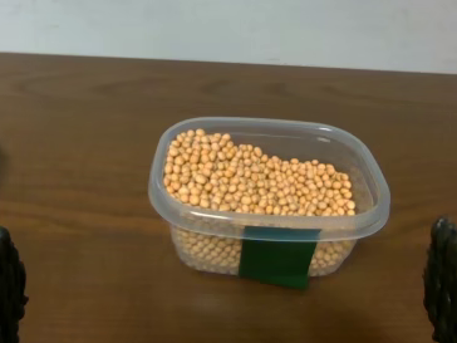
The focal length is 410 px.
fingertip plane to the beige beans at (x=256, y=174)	7.6 inches
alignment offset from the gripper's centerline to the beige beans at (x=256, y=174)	Right 1.2 inches / down 3.5 inches
